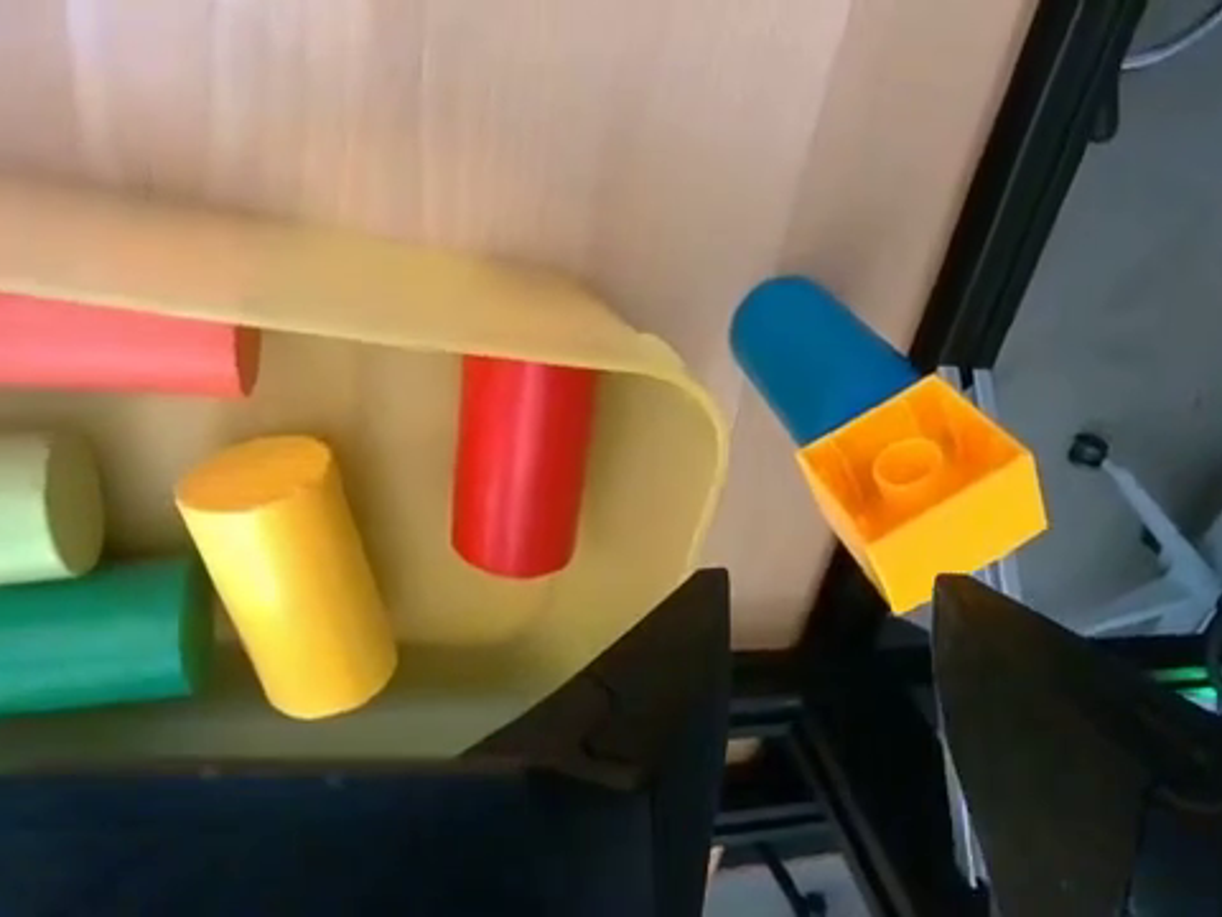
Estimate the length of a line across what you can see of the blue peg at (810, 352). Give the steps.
Real size ≈ 2.7 cm
Edge pixels: (760, 390), (856, 319)
Size in pixels = √((856 - 760)² + (390 - 319)²) = 119 px
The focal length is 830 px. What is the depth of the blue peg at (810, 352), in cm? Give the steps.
Depth = focal length × real size / size in pixels = 830 × 2.7 / 119 = 18.8 cm
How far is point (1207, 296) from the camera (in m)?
1.313
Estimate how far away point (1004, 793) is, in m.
0.080
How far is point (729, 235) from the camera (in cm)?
20.0
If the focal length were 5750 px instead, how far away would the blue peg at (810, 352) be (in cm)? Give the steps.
Depth = focal length × real size / size in pixels = 5750 × 2.7 / 119 = 130.5 cm
